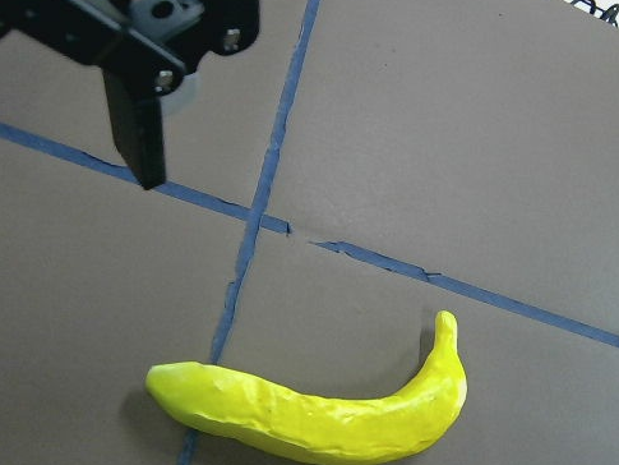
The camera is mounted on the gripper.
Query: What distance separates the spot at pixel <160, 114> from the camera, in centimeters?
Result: 16.5 centimeters
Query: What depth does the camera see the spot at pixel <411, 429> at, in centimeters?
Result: 33.6 centimeters
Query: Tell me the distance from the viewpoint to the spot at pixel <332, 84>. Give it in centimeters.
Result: 46.3 centimeters
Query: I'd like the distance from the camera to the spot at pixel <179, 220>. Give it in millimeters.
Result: 369 millimeters
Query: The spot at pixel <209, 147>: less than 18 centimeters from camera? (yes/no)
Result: no
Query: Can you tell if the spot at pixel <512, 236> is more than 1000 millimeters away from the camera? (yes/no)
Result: no
